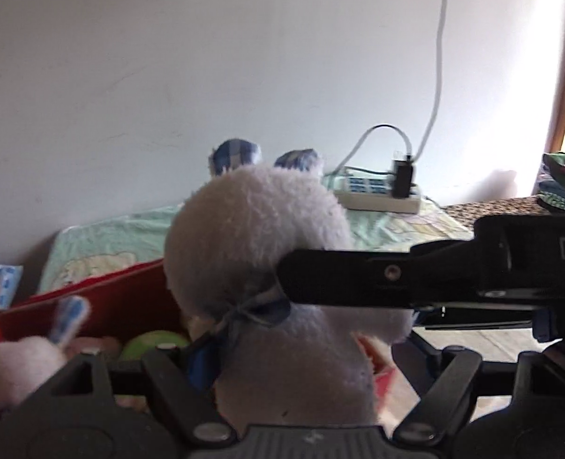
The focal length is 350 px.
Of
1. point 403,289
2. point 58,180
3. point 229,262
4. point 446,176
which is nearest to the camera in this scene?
point 403,289

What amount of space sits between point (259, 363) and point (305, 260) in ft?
0.140

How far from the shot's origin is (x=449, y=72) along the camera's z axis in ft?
2.527

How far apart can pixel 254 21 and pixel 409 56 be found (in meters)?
0.379

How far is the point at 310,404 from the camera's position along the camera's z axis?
111 millimetres

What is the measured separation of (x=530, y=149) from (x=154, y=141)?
1.265 meters

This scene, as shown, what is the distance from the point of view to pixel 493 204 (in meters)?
0.969

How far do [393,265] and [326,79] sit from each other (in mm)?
667

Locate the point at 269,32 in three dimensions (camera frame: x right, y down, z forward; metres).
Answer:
(-0.032, -0.371, 0.582)

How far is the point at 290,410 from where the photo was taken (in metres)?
0.112

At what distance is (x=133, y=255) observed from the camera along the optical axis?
0.525m

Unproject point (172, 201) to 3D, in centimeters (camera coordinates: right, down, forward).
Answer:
(-22.1, -5.6, 67.4)

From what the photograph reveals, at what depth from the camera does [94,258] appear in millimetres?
515

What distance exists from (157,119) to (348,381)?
596 mm

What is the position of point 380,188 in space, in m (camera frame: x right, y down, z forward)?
(0.192, -0.081, 0.660)

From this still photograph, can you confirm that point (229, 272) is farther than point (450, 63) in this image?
No

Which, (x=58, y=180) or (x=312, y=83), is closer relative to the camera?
(x=58, y=180)

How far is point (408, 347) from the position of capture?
11.3 centimetres

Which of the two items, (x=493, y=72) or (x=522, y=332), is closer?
(x=522, y=332)

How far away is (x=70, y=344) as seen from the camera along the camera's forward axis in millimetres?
228

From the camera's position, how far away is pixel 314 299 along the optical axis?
0.335 ft

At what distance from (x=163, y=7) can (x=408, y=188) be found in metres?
0.556

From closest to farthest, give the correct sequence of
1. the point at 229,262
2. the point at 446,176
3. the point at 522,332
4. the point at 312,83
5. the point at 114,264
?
the point at 229,262 → the point at 522,332 → the point at 114,264 → the point at 312,83 → the point at 446,176
